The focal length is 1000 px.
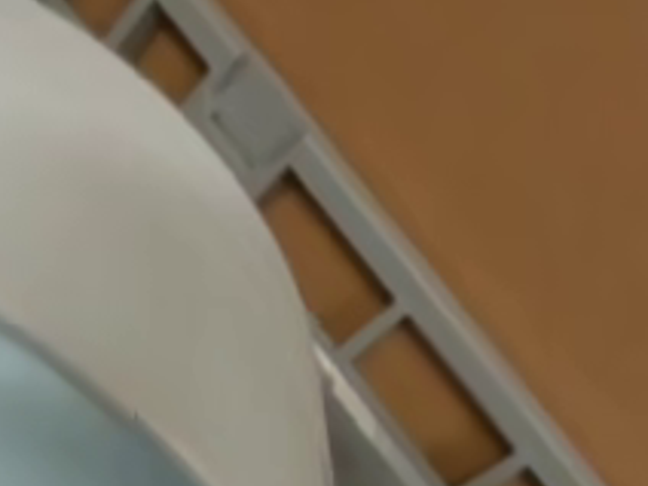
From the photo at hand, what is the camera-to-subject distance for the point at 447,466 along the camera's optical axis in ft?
0.918

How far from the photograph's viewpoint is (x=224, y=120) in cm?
28.6

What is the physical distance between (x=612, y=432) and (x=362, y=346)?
72 mm

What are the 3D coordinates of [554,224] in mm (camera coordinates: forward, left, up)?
(255, -59, 5)

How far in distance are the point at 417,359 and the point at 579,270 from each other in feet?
0.170

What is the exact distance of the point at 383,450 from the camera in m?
0.275

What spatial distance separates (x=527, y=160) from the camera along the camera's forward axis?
0.831 feet

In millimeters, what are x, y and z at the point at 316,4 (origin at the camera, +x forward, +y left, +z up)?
(269, 2, 64)

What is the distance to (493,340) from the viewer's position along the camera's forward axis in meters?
0.270

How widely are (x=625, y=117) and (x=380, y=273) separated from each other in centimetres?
7.7

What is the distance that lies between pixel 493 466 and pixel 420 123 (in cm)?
9.6

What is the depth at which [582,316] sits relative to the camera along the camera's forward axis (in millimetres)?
258

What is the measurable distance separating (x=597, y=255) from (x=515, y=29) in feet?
0.197

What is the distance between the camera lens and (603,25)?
237 millimetres

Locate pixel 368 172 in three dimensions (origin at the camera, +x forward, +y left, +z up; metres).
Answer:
(0.274, -0.012, 0.019)

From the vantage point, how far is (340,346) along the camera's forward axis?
0.934ft

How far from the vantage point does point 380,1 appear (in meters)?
0.261
